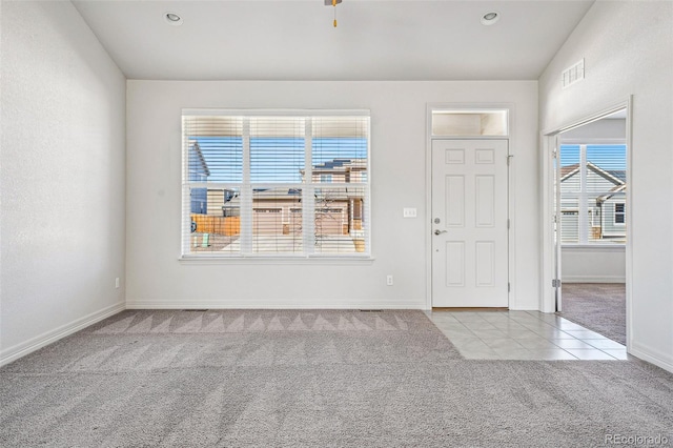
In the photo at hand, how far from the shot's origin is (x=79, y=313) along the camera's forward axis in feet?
11.7

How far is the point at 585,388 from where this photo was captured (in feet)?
7.51

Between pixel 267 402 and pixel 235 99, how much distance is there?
3.62 meters

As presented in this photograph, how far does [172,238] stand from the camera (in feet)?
14.4

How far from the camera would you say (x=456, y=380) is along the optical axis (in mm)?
2416

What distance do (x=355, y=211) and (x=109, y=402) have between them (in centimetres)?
311

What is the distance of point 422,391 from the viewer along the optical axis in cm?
225

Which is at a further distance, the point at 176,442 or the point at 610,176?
the point at 610,176

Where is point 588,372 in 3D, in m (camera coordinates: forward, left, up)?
(2.54, -1.85, -1.09)

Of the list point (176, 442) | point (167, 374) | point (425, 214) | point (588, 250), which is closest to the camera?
point (176, 442)

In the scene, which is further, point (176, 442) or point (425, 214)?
point (425, 214)

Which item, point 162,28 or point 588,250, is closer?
point 162,28

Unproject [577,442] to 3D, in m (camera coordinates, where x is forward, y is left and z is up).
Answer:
(1.73, -1.20, -1.09)

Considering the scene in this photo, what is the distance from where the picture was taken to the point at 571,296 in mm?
5219

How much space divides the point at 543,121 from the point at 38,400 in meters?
5.40

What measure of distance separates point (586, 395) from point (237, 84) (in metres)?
4.58

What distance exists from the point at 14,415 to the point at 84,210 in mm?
2208

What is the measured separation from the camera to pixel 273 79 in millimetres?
4355

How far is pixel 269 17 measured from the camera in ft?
11.6

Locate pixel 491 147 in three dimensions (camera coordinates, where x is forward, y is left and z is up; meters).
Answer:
(4.37, -1.96, 0.96)

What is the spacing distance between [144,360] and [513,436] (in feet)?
8.71

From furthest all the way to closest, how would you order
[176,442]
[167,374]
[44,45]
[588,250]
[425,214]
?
[588,250]
[425,214]
[44,45]
[167,374]
[176,442]

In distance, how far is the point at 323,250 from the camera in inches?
176
